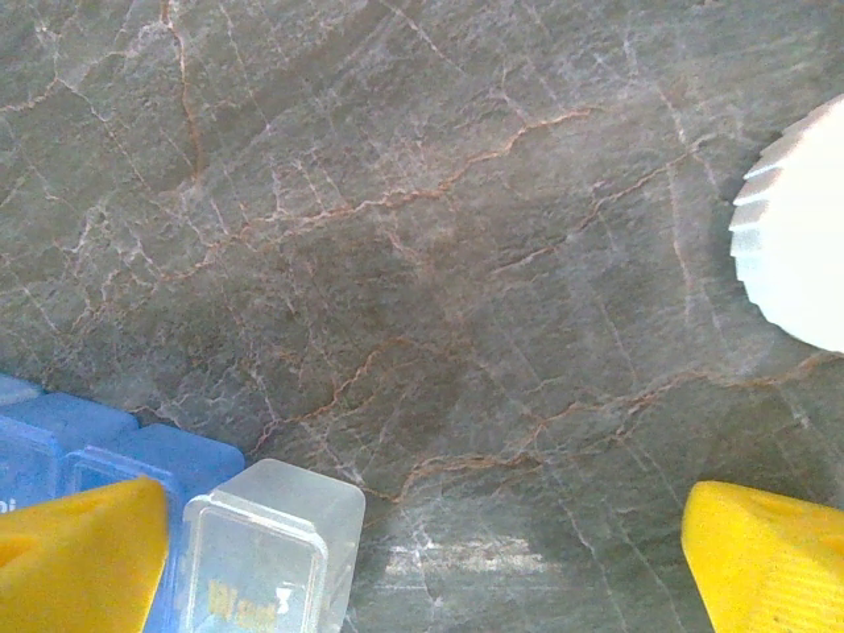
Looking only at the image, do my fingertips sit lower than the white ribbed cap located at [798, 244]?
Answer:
yes
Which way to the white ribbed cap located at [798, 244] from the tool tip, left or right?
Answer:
right
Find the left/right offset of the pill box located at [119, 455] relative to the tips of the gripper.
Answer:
left 0.060 meters
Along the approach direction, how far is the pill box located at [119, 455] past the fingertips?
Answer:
0.008 meters
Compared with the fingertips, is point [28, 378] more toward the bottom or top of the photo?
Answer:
top
